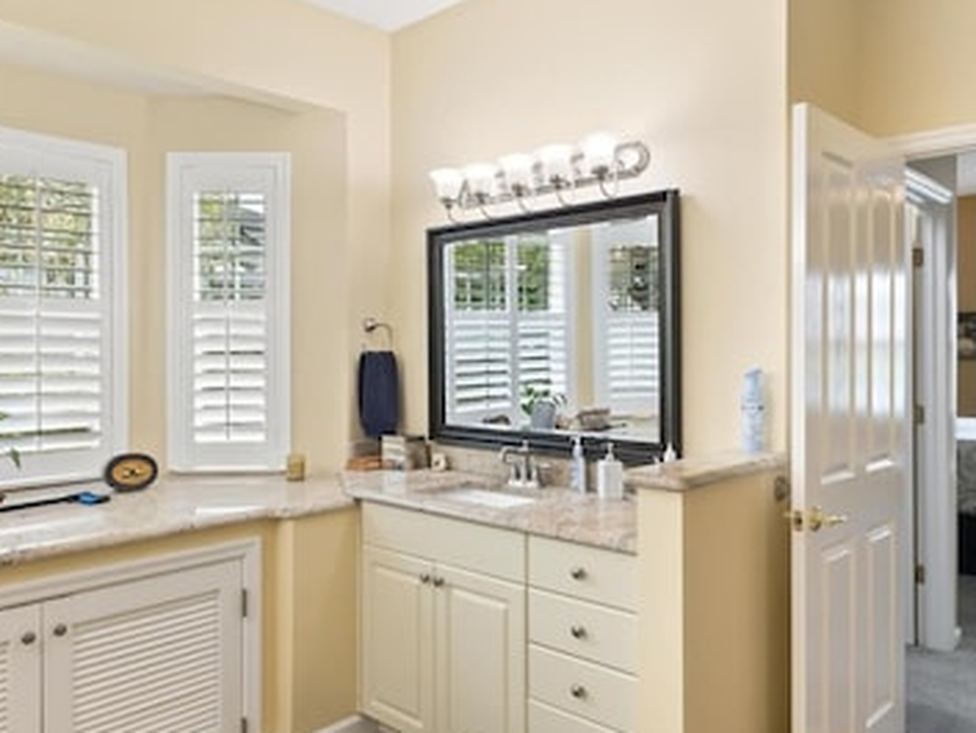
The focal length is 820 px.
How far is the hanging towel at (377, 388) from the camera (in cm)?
348.6
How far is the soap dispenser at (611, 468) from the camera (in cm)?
273.0
